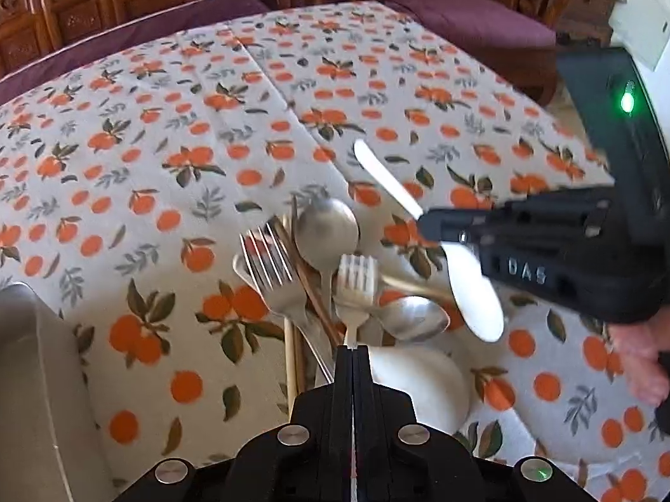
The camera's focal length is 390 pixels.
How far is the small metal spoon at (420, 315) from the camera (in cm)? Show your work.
True size ≈ 3.9 cm
Opposite edges: (384, 329), (442, 308)
Size in the image = √((442 - 384)² + (329 - 308)²) = 62 px
Distance from the camera = focal length · true size / size in the image = 390 · 3.9 / 62 = 24.5 cm
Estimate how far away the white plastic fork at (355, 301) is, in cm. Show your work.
True size ≈ 2.6 cm
Opposite edges: (335, 299), (375, 303)
Size in the image = √((375 - 335)² + (303 - 299)²) = 40 px
Distance from the camera = focal length · true size / size in the image = 390 · 2.6 / 40 = 25.4 cm
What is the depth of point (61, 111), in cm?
38.1
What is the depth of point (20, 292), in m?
0.179
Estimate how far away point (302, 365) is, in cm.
22.4
